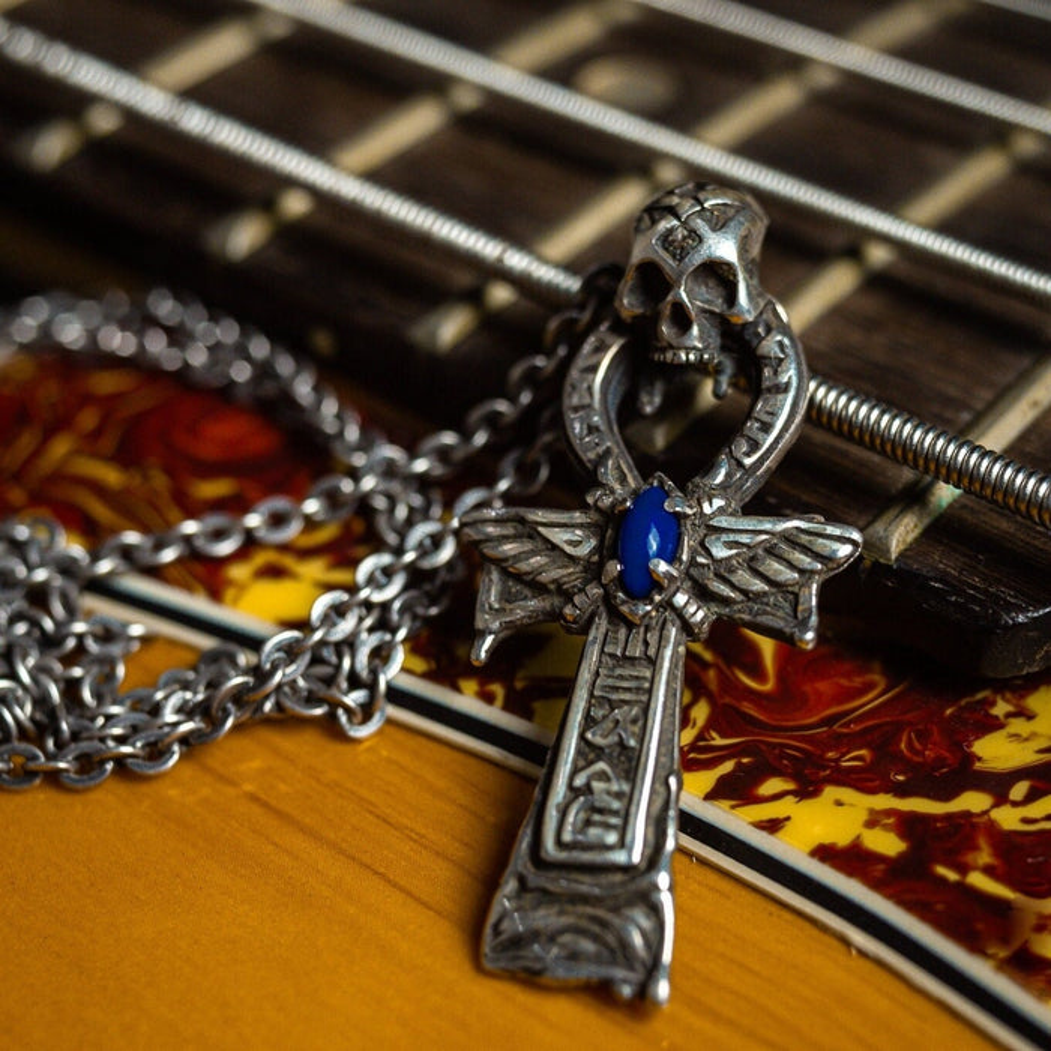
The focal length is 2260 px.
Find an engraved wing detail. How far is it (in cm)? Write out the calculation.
Location: (769, 571)
Endpoints: (689, 578), (859, 550)
Span in pixels = sqrt((859 - 689)^2 + (578 - 550)^2) = 172 px
True span: about 1.1 cm
Depth = focal length * true span / span in pixels = 2260 * 1.1 / 172 = 14.5 cm
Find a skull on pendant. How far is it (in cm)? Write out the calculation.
Location: (695, 277)
Endpoints: (685, 364), (706, 185)
Span in pixels = sqrt((706 - 685)^2 + (364 - 185)^2) = 180 px
True span: about 1.2 cm
Depth = focal length * true span / span in pixels = 2260 * 1.2 / 180 = 15.1 cm
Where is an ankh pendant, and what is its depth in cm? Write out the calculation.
Location: (643, 592)
Endpoints: (571, 976), (721, 189)
Span in pixels = sqrt((721 - 571)^2 + (976 - 189)^2) = 801 px
True span: about 5.1 cm
Depth = focal length * true span / span in pixels = 2260 * 5.1 / 801 = 14.4 cm
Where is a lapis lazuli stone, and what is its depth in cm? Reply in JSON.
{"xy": [646, 541], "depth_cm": 14.3}
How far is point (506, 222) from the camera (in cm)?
18.2
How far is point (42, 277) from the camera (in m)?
0.200
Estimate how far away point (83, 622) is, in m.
0.161
